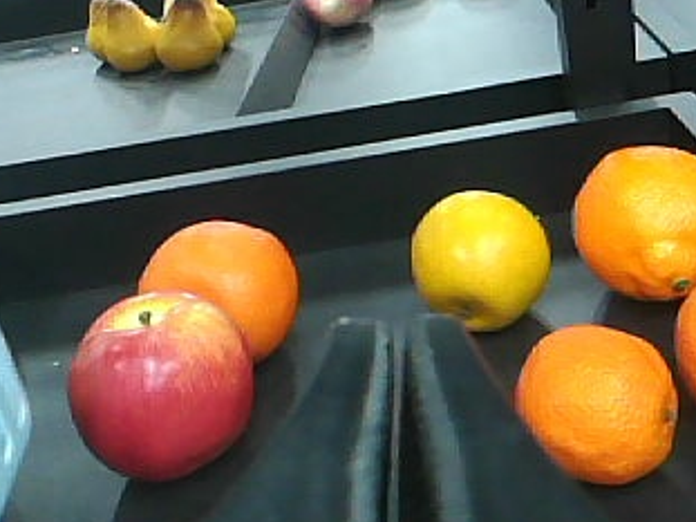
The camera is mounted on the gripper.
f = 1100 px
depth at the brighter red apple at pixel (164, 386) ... 54.8 cm
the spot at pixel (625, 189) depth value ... 63.7 cm
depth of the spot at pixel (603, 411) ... 51.1 cm
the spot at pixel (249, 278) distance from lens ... 66.8 cm
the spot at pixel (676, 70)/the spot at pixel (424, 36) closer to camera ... the spot at pixel (676, 70)
